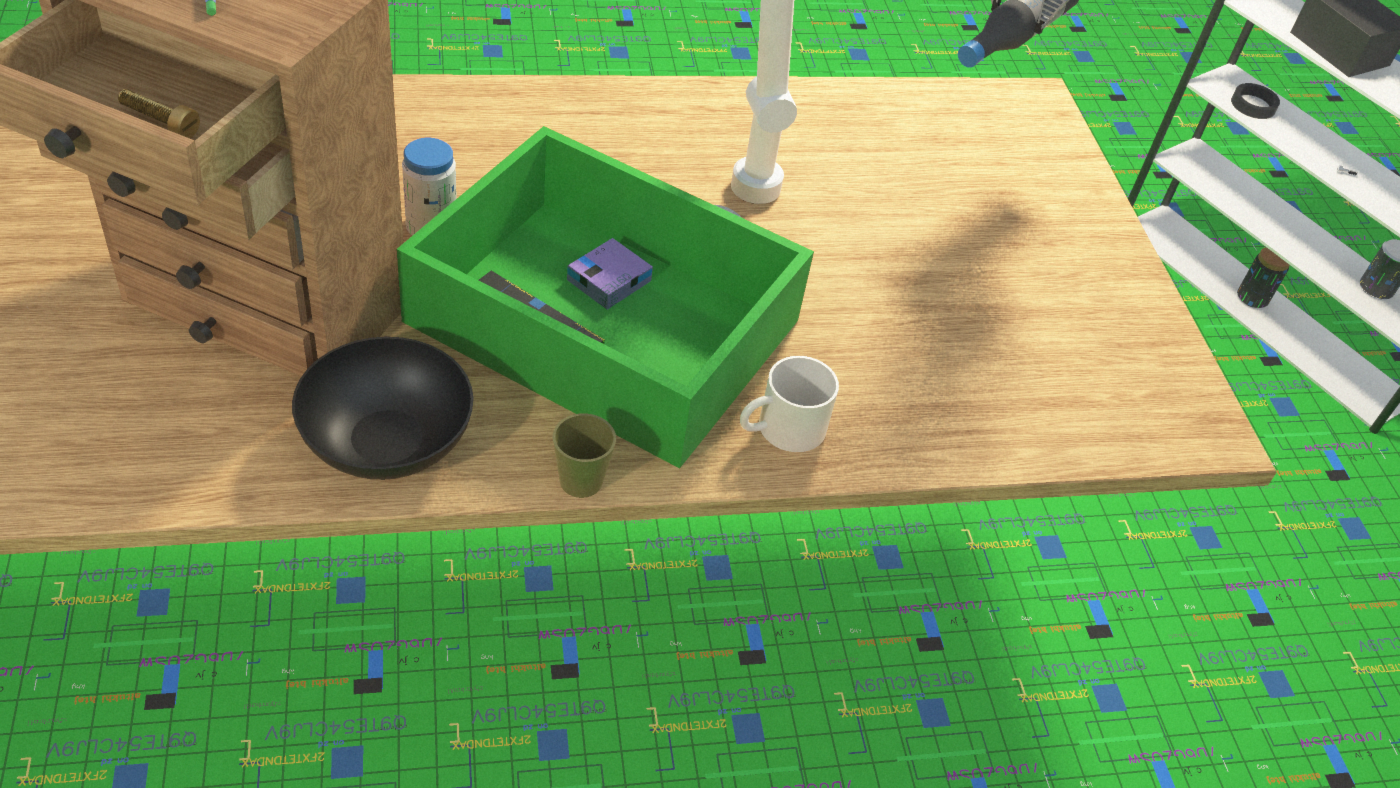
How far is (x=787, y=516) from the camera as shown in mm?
2586

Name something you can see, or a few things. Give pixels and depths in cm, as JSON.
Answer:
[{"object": "cup", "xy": [583, 445], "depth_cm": 153.4}, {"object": "bottle", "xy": [1006, 29], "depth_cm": 178.1}]

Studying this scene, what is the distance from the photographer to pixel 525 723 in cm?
223.6

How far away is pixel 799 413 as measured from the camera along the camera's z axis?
61.25 inches

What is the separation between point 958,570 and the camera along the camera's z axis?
100.21 inches

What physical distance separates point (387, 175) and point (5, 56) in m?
0.392

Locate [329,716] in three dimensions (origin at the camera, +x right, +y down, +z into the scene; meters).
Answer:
(-0.600, 0.522, 2.206)

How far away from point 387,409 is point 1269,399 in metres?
2.104

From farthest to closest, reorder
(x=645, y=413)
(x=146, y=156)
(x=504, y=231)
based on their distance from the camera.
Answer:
(x=504, y=231) → (x=645, y=413) → (x=146, y=156)

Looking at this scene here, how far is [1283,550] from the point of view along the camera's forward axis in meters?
2.667

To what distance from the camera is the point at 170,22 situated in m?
1.289

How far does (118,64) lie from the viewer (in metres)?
1.371

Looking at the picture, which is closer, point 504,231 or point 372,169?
point 372,169

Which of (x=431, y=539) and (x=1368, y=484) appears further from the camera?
(x=1368, y=484)

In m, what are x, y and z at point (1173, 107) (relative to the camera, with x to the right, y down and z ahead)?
(1.051, -0.636, 3.025)

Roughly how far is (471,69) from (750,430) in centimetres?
212.4

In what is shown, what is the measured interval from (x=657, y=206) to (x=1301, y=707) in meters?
1.542

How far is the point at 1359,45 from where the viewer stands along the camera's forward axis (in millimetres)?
2638
